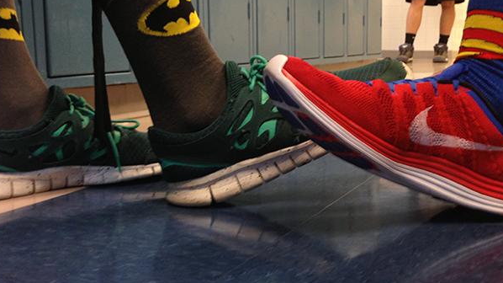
Longest side of the green nike sneaker at pixel (241, 139) — how long, in inches? Leave out the unit. 11.3
Tell me the distance from the camera to the green nike sneaker at pixel (241, 139). I need it in inches. Leave out the unit. 41.0
